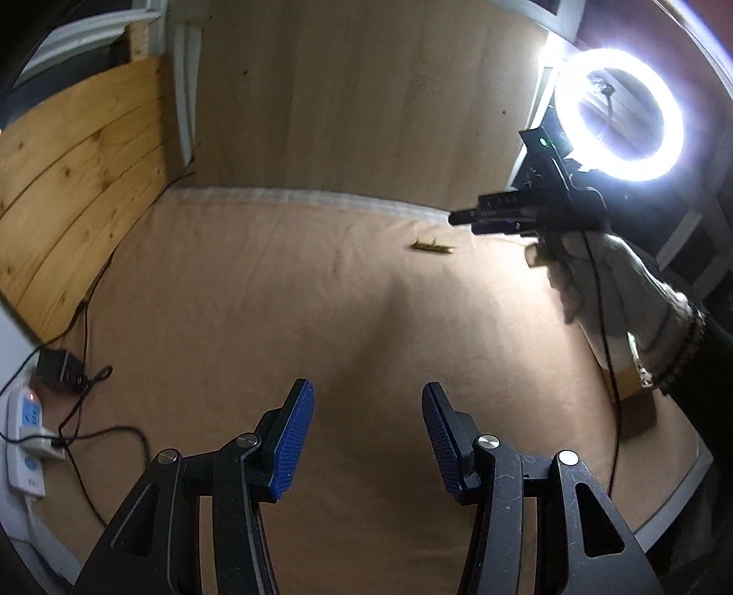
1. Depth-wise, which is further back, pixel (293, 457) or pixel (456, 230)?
Pixel (456, 230)
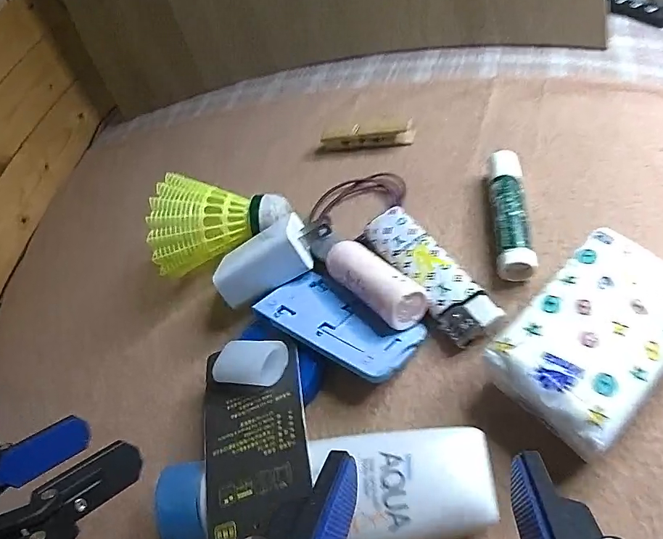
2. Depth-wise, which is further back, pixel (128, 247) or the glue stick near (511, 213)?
Pixel (128, 247)
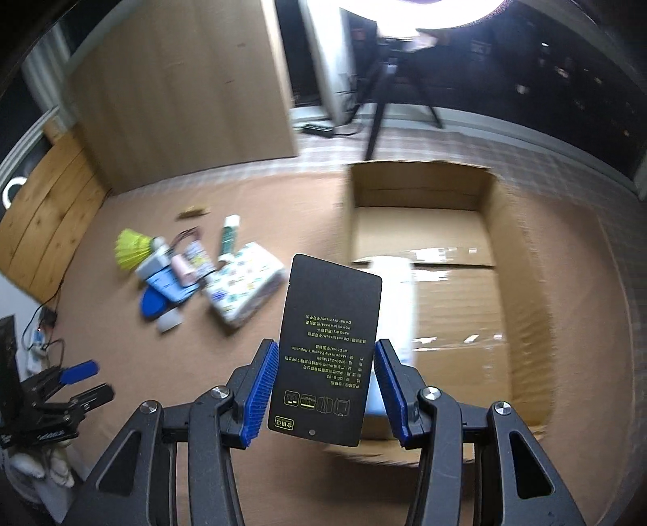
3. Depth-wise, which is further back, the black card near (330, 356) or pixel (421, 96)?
Pixel (421, 96)
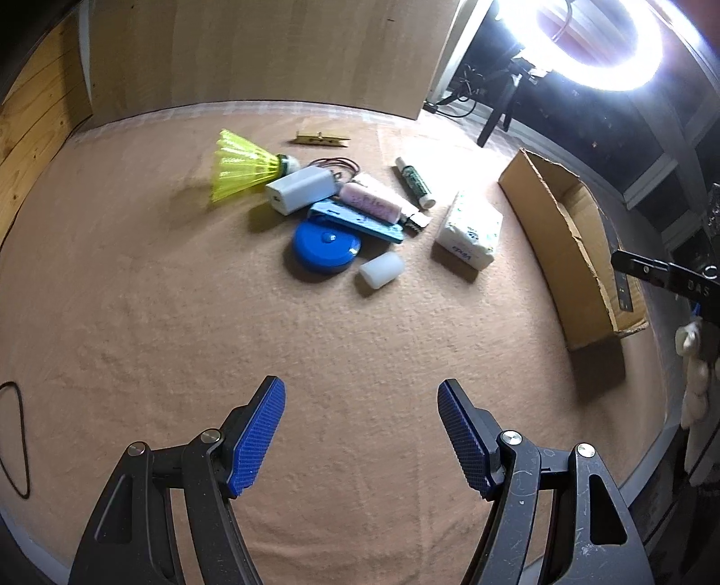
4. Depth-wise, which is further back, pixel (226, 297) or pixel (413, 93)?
Pixel (413, 93)
